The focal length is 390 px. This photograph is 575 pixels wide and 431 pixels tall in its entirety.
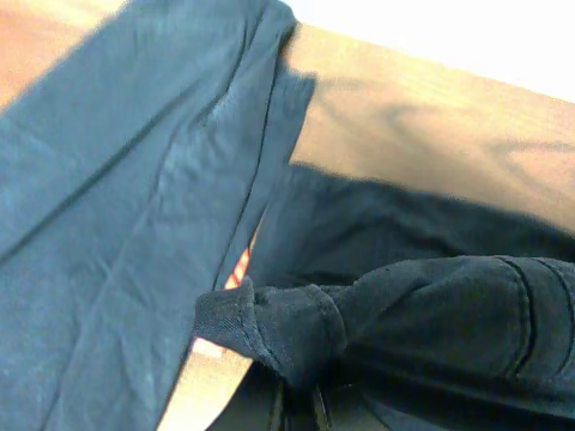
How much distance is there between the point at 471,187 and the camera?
0.369 m

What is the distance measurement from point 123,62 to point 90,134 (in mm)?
78

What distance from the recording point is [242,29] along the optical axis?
1.221 feet

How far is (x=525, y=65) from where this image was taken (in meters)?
0.406

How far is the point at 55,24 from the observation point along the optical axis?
1.446ft

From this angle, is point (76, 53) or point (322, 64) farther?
point (322, 64)

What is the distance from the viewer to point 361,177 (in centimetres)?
37.0

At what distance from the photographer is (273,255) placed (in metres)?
0.333

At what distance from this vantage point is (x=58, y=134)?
1.048 feet

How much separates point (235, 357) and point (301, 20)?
372 mm

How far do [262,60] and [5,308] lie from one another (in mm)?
292

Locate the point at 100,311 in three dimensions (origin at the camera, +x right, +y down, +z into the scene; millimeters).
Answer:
(-135, 70, 283)

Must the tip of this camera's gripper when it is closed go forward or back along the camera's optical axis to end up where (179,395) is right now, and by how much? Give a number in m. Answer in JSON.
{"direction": "forward", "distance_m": 0.198}

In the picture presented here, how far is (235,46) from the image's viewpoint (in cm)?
36.3

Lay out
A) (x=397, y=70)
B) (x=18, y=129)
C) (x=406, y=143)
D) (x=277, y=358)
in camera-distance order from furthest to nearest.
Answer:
1. (x=397, y=70)
2. (x=406, y=143)
3. (x=18, y=129)
4. (x=277, y=358)

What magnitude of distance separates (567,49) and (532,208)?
0.543ft

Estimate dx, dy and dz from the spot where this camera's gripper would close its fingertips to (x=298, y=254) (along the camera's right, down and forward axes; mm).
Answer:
(8, -1, 237)

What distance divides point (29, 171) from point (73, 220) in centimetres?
5.3

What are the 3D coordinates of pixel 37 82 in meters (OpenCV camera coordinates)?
(-0.219, -0.117, 0.345)

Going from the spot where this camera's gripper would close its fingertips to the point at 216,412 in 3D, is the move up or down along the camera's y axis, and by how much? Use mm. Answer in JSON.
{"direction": "down", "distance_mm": 113}

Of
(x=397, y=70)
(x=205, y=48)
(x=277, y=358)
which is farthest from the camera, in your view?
(x=397, y=70)

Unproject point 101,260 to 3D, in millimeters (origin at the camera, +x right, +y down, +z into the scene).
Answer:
(-141, 34, 297)

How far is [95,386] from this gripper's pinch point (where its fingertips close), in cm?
23.5

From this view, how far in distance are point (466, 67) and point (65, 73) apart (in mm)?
408

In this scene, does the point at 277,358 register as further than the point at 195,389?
No

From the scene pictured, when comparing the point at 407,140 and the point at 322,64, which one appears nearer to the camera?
the point at 407,140

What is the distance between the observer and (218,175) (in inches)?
12.87
